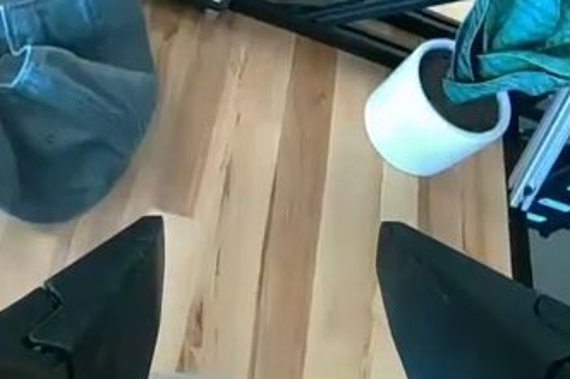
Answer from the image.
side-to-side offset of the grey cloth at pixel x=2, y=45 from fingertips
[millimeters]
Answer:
Left 165 mm.
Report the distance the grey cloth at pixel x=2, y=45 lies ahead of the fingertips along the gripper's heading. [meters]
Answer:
0.274 m.
